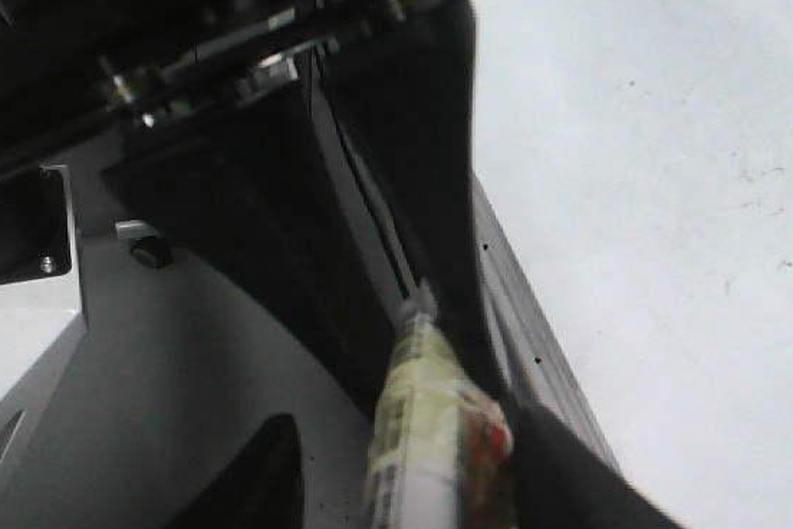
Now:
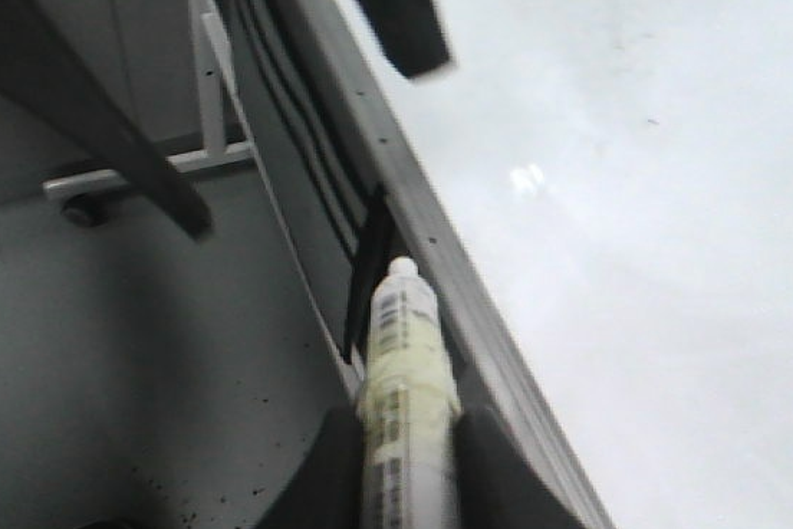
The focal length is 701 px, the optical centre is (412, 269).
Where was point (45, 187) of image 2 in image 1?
[117, 227]
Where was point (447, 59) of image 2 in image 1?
moved
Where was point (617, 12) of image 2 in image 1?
[746, 141]
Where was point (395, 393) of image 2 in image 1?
moved
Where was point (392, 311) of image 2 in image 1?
moved
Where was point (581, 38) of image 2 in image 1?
[705, 163]
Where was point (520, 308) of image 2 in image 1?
[628, 444]
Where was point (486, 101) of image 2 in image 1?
[597, 217]
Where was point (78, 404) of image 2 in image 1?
[127, 444]
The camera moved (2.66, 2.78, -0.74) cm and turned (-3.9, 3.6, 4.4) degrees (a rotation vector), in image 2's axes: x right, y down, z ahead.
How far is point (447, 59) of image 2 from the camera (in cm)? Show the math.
Match in image 1: it moved, so can't triangulate
Depth ≈ 16.7 cm
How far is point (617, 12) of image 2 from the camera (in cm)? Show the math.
Match in image 1: (746, 141)
Lens distortion: small
Corrected for the turn = (746, 141) rotated by (3.9, -3.6, -4.4) degrees = (686, 72)
Parallax in x = 686 − 617 = 69 px
Pixels from centre = 686 − 412 = 274 px
Depth = (focal length × move right − pixels from centre × move ahead) / parallax = (701 × 2.66 − 274 × (-0.74)) / 69 = (1864.66 − (-202.76)) / 69 = 2067.42 / 69 = 30.0 cm
